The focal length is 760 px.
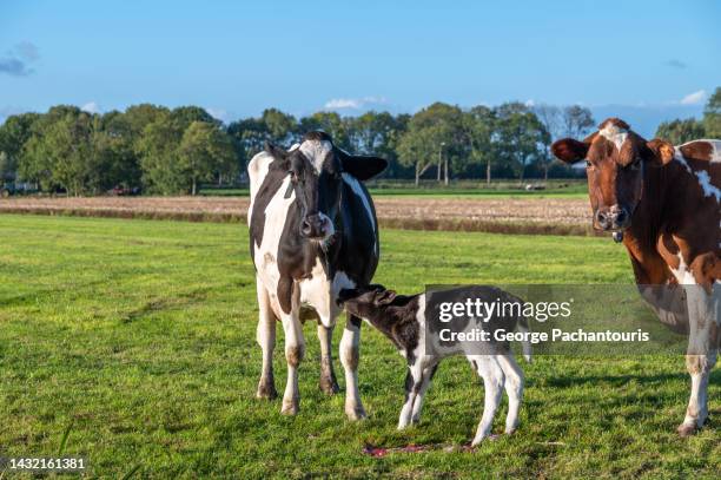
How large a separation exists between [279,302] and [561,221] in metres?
32.0

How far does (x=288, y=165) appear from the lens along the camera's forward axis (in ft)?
24.6

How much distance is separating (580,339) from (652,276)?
4157mm

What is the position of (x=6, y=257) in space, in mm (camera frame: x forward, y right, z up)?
(25391, -11771, -588)

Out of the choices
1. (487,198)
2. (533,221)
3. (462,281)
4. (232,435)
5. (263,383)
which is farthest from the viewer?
(487,198)

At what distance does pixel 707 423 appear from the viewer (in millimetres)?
7434

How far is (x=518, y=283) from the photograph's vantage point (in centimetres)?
1825

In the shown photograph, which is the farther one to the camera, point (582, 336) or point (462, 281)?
point (462, 281)

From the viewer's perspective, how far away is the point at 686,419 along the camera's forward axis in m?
7.26

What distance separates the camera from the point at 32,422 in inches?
300

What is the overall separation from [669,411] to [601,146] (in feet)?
9.49

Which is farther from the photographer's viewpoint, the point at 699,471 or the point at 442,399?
the point at 442,399

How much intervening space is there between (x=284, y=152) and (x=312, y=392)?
2.91 metres

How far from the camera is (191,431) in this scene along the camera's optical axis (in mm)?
7363

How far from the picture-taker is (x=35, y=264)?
23.2 metres

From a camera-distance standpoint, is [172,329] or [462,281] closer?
[172,329]

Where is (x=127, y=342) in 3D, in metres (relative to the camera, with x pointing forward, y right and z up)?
(11.84, -3.61, -1.59)

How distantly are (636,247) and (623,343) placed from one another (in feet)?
14.4

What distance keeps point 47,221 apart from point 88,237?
16092 millimetres

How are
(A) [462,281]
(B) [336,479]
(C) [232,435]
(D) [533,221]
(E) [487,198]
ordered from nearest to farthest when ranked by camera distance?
(B) [336,479]
(C) [232,435]
(A) [462,281]
(D) [533,221]
(E) [487,198]

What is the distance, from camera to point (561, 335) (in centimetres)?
1213

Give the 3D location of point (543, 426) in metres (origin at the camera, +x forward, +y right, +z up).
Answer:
(7.41, 1.78, -1.81)

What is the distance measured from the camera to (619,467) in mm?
6367
